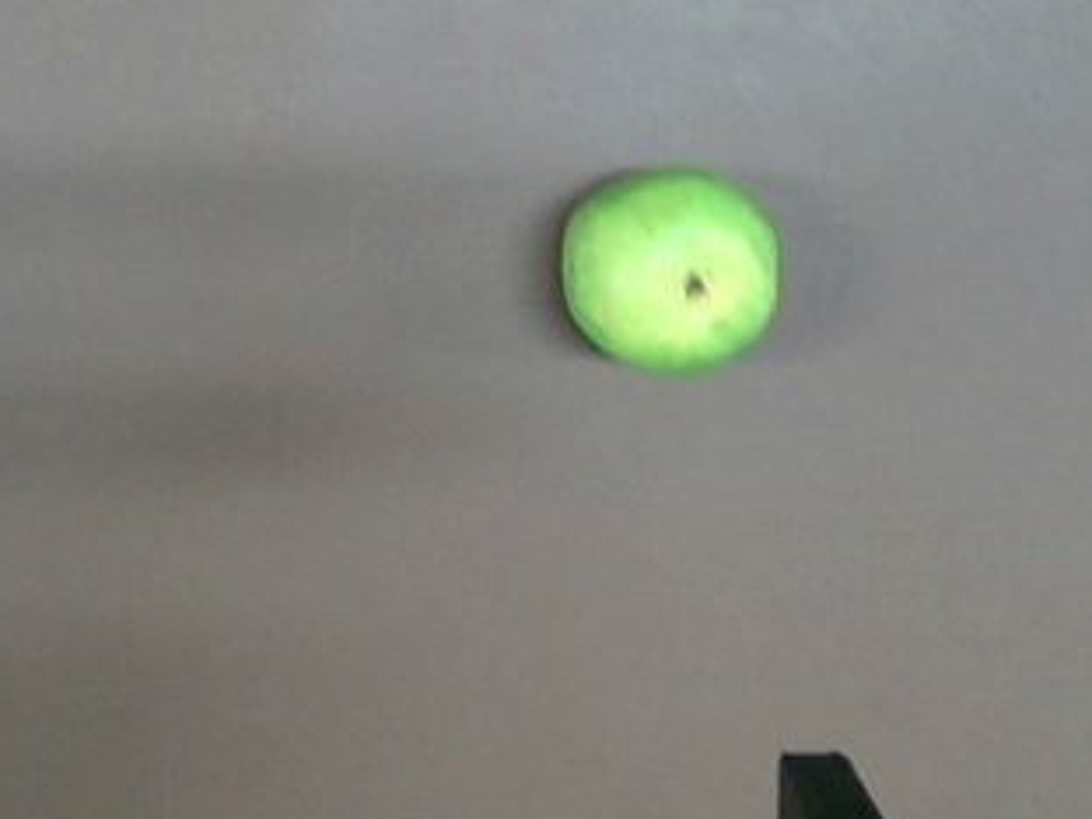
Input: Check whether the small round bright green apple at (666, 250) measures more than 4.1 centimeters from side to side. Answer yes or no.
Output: Yes
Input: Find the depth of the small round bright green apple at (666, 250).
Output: The scene depth at the small round bright green apple at (666, 250) is 47.8 centimeters.
